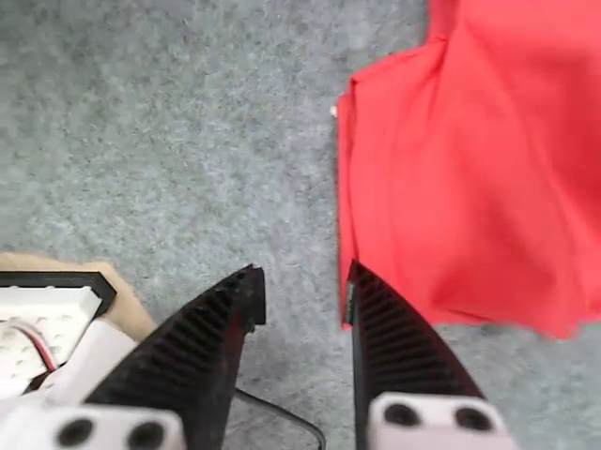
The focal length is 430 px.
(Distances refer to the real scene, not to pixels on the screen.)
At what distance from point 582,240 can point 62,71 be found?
0.732 feet

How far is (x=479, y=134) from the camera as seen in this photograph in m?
0.172

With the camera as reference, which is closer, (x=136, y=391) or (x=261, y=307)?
(x=136, y=391)

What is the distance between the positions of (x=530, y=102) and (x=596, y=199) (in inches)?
2.03

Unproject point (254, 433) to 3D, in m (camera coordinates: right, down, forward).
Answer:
(-0.022, 0.117, 0.234)

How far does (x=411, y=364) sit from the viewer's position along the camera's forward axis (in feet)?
0.297

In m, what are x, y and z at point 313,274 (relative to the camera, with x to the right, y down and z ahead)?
(0.008, 0.025, 0.196)

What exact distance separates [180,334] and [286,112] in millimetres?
98

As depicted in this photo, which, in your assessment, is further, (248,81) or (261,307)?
(248,81)

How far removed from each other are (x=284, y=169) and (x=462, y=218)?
0.078m

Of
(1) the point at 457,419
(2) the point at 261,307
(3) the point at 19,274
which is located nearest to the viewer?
(1) the point at 457,419

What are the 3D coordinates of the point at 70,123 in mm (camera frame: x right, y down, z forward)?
(-85, -36, 163)

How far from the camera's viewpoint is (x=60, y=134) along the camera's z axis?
164 millimetres

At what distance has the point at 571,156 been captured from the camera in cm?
17.4

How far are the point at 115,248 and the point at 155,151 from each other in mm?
48

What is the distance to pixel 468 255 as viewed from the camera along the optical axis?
0.606ft

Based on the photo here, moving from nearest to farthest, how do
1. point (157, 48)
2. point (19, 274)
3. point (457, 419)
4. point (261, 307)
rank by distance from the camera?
point (457, 419), point (261, 307), point (157, 48), point (19, 274)

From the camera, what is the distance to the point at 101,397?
0.080m

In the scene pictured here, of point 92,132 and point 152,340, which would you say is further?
point 92,132

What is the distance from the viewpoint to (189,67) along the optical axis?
6.17 inches

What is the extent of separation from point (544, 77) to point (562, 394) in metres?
0.175

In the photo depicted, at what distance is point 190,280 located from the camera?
0.193 m

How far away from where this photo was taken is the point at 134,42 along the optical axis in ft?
0.501
